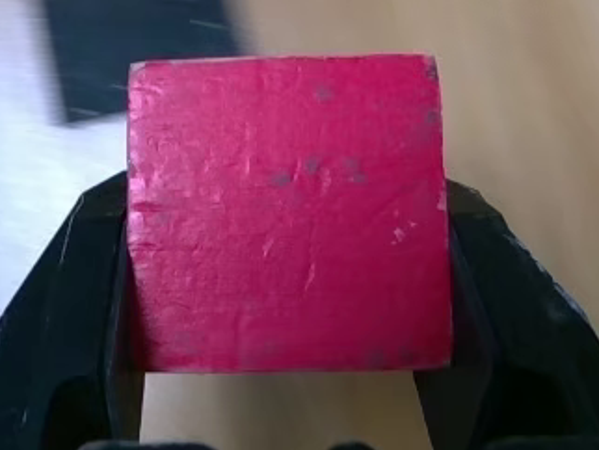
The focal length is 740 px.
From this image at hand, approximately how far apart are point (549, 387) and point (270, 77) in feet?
0.156

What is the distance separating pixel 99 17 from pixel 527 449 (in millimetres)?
139

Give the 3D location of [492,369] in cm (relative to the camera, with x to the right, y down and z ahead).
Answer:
(2.0, 1.5, 8.3)

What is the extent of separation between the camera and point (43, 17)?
0.167 meters

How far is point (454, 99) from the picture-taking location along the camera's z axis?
172 mm

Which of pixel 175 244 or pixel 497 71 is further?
pixel 497 71

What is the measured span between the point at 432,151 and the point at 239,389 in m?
0.087

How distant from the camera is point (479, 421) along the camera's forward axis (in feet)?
0.286

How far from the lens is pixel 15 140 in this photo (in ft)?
0.538

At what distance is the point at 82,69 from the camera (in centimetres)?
16.6

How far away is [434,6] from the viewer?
0.570 feet

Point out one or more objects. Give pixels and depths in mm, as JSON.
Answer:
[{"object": "red block", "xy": [283, 209], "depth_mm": 92}]

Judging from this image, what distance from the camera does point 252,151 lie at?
9.2cm

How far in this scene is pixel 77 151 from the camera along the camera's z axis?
16.5 centimetres

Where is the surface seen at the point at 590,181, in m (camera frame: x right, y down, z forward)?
(0.064, -0.010, 0.173)

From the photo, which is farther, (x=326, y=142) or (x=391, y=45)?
(x=391, y=45)
